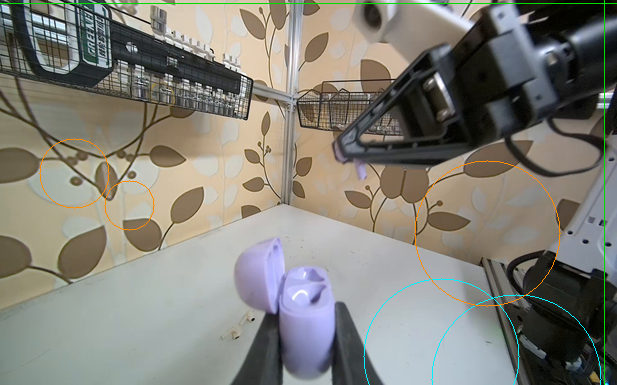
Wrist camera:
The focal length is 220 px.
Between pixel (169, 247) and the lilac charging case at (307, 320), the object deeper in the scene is pixel (169, 247).
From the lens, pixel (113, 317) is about 35 cm away.
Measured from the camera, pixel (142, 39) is 33 cm away.
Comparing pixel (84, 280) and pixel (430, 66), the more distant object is pixel (84, 280).
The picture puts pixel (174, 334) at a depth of 33 cm.
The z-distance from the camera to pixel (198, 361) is 30 cm.
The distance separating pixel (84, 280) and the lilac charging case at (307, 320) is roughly 57 cm.
